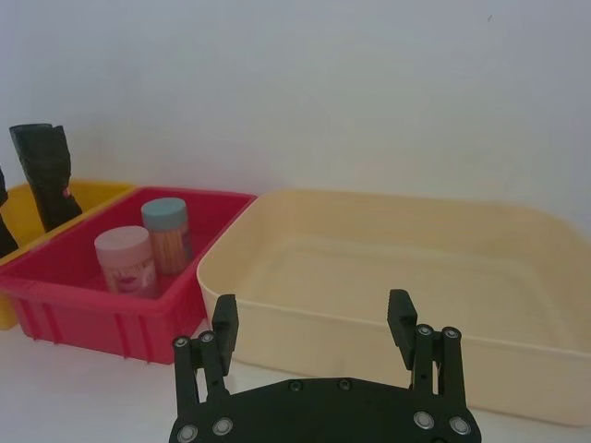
Pick the farther one: the point at (x=376, y=269) or the point at (x=224, y=279). Tell me briefly.
Answer: The point at (x=376, y=269), by depth.
So how far away from us is the point at (x=146, y=351) in this picture? Round it. Tell me briefly.
Answer: About 31 cm from the camera.
With the point at (x=120, y=346) as zero, what's the depth of the point at (x=538, y=311)? Round it. Tell me briefly.
Answer: 6 cm, approximately.
If I'm looking through this camera, how far away is the point at (x=561, y=369)? Round it. Tell me briefly.
Answer: Around 23 cm.
What is the distance between the point at (x=146, y=351) and the point at (x=436, y=274), measured point to point? Round it. Tell me briefly.
Answer: Approximately 33 cm.
